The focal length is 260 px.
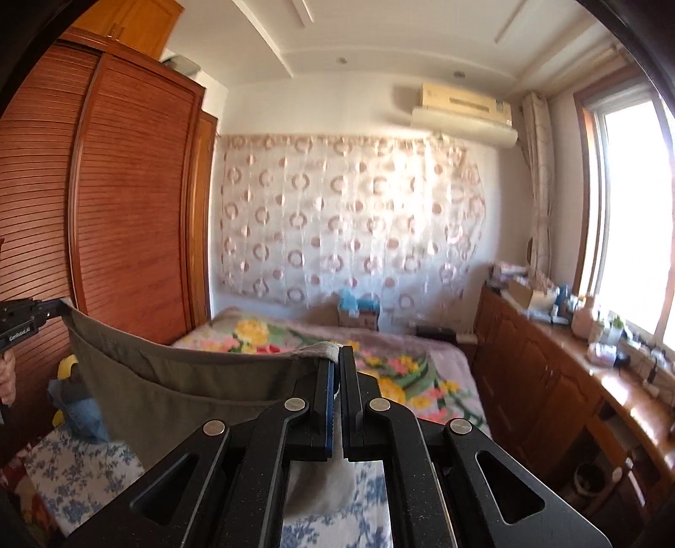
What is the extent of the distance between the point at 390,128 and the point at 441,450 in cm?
220.4

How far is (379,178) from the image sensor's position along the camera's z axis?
6.217 ft

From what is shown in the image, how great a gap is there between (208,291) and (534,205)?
9.602ft

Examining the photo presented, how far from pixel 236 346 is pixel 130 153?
1085mm

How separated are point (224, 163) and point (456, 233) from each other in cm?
210.6

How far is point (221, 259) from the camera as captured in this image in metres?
2.296

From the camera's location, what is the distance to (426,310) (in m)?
2.074

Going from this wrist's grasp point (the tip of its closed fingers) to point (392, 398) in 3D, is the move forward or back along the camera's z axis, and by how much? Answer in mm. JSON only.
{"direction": "forward", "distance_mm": 890}

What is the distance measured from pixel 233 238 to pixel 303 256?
0.686 meters

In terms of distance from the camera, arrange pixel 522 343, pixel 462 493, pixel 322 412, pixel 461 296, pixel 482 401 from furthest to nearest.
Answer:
pixel 461 296, pixel 482 401, pixel 522 343, pixel 322 412, pixel 462 493

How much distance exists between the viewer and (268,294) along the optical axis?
230.5 cm

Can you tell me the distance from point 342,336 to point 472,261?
1.270 meters

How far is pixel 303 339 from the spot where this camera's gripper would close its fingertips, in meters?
1.331

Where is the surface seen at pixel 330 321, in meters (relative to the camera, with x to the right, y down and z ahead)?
(-0.038, 0.300, 2.258)

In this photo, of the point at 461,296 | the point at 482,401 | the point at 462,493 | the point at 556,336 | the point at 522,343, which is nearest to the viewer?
the point at 462,493

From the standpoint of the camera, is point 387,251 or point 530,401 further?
point 387,251

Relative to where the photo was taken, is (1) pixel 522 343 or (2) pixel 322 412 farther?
(1) pixel 522 343

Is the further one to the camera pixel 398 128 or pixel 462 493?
pixel 398 128

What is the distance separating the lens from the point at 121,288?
0.857 metres

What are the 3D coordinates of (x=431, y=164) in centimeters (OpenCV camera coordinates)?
(76.0, -96.5, 179.3)

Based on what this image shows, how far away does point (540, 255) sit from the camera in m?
1.502

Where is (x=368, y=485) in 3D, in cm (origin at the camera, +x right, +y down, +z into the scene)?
(6.4, 37.5, 38.8)

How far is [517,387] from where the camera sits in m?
1.201

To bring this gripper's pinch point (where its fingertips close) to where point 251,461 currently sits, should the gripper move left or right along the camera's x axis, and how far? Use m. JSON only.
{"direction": "left", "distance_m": 0.023}

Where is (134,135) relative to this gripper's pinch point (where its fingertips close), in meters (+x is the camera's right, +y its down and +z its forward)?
(-0.853, -0.683, 0.593)

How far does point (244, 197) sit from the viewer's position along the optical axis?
2.102 meters

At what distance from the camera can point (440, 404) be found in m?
0.971
